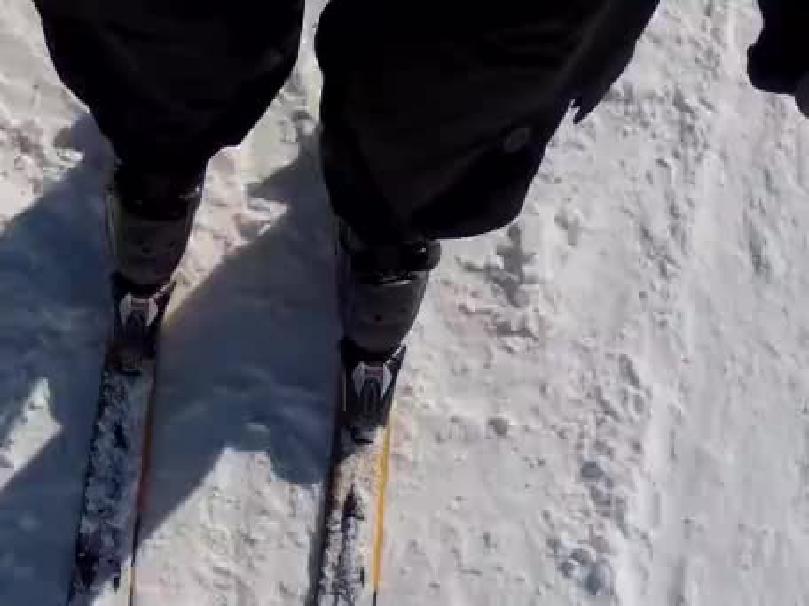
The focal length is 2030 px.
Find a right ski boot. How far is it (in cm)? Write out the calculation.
Position in the image: (377, 323)
Edges: (359, 443), (389, 245)
Apparent span = √((389 - 359)² + (443 - 245)²) = 200 px
Actual span ≈ 25.0 cm
Depth = focal length · actual span / apparent span = 2030 · 25.0 / 200 = 253.8 cm
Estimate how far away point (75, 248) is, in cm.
279.3
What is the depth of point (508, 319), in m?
2.79
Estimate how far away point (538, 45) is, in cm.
202.2
